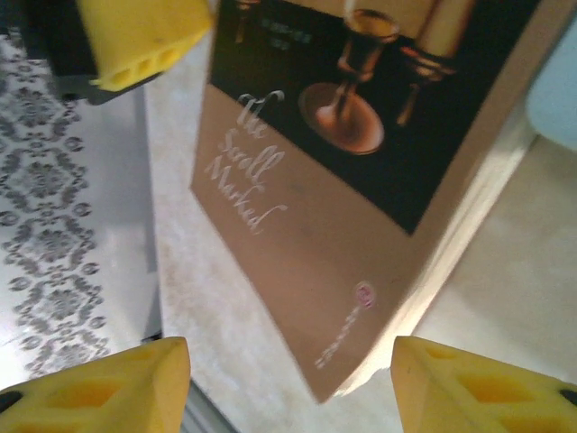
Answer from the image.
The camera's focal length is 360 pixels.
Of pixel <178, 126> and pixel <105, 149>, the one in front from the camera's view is pixel <178, 126>.
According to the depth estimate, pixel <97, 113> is 319 mm from the camera.
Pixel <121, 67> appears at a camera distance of 142 mm.
